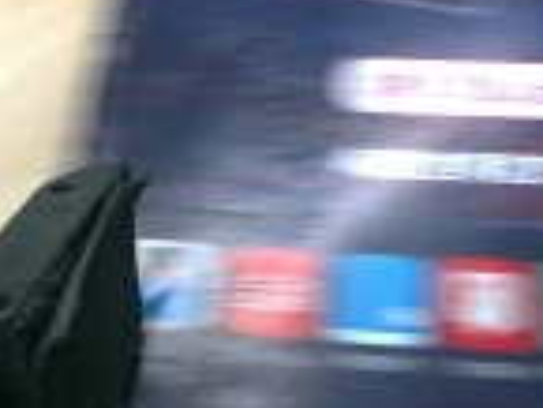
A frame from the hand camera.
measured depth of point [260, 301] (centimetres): 10
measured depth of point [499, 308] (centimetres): 10
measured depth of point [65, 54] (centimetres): 15
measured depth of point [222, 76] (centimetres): 13
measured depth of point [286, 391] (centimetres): 10
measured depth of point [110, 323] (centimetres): 8
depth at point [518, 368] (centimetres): 10
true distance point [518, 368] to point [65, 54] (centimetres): 10
